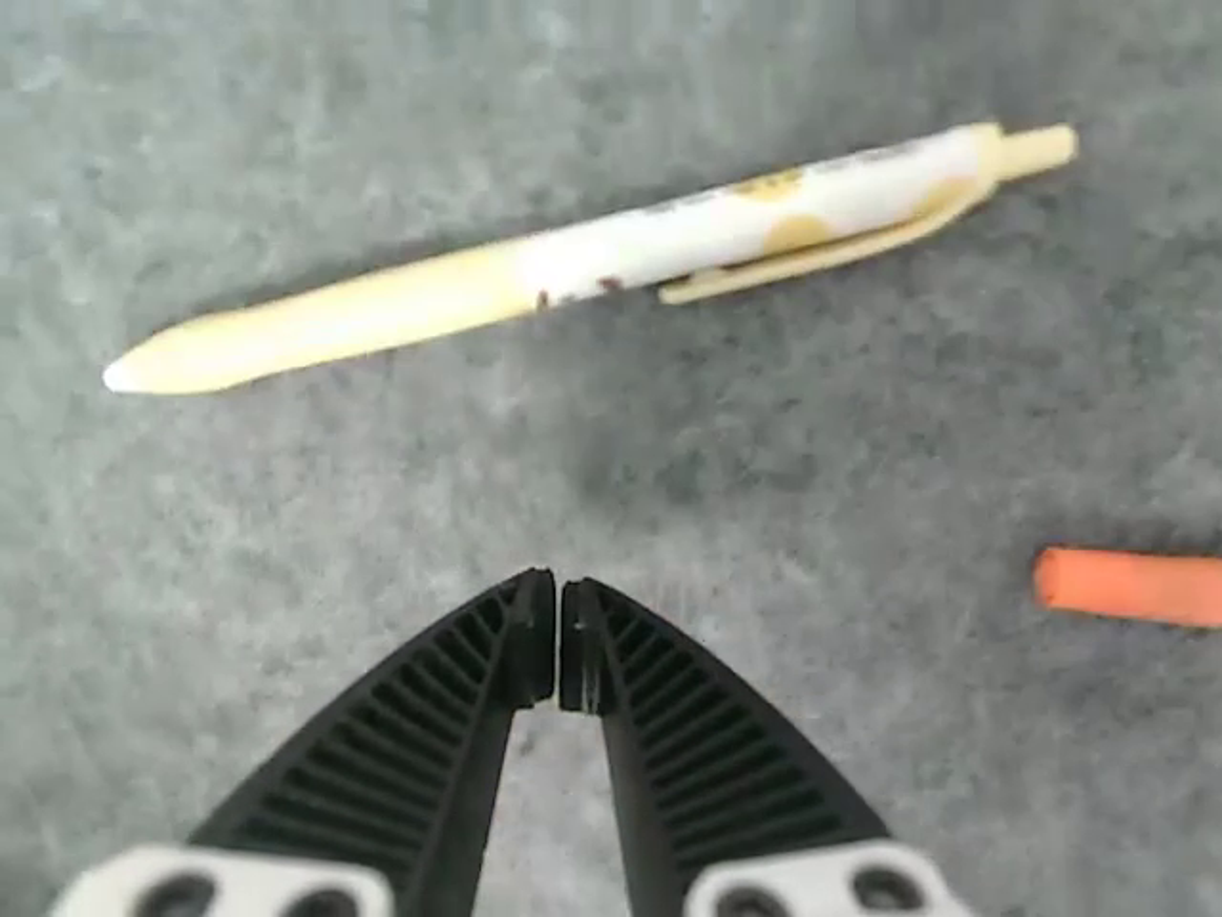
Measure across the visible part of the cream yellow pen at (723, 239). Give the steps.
Real size: about 15.2 cm
Opposite edges: (116, 391), (1077, 151)
Size in pixels = sqrt((1077 - 116)^2 + (391 - 151)^2) = 991 px
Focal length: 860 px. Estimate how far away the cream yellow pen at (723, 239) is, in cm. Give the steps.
Distance from the camera = focal length * real size / size in pixels = 860 * 15.2 / 991 = 13.2 cm
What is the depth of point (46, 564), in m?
0.148
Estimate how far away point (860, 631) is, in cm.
14.0
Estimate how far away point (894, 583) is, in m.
0.138
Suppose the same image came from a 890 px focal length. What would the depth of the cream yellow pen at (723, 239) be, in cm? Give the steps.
Distance from the camera = focal length * real size / size in pixels = 890 * 15.2 / 991 = 13.7 cm
